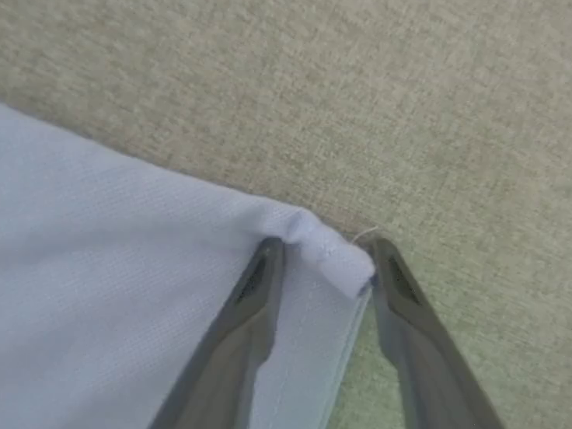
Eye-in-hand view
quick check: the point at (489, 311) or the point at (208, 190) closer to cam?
the point at (208, 190)

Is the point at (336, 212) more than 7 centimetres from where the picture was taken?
yes

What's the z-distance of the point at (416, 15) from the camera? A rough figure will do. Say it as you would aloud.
ten centimetres

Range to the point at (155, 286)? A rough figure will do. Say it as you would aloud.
nine centimetres

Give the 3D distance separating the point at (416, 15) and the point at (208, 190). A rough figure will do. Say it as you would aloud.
seven centimetres

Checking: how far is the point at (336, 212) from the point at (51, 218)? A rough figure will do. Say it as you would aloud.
six centimetres

